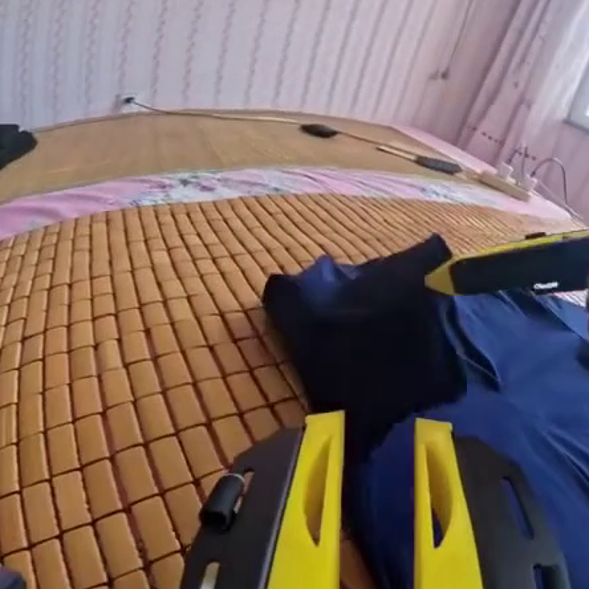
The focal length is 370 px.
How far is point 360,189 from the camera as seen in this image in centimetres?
90.4

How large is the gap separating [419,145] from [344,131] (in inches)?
14.60

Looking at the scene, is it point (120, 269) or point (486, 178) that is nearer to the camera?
point (120, 269)

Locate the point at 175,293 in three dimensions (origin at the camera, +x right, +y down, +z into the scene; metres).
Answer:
(-0.141, -0.006, 0.450)

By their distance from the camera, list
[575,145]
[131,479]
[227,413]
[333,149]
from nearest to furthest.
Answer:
[131,479] → [227,413] → [333,149] → [575,145]

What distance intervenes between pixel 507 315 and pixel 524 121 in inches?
81.73

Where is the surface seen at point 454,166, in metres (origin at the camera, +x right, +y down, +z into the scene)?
(0.562, -0.512, 1.323)

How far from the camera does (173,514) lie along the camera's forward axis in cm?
23.0

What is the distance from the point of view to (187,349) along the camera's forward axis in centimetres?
37.1

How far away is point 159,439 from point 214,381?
76 millimetres

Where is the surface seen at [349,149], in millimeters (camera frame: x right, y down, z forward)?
(166, -509, 1286)

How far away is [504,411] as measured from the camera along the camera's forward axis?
0.334m

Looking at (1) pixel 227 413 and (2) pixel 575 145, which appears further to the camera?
(2) pixel 575 145

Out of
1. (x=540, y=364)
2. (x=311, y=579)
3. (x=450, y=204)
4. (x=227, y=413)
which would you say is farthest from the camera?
(x=450, y=204)

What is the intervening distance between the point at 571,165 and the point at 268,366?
232.8cm

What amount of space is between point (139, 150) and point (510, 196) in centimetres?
123.9

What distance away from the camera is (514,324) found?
1.580 feet

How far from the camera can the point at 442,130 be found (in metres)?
2.329

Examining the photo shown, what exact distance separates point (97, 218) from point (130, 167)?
33.0cm

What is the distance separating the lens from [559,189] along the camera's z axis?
74.27 inches

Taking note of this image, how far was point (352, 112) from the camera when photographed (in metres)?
2.082

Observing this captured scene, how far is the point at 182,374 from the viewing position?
1.118 feet

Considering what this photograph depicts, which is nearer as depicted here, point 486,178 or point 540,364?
point 540,364
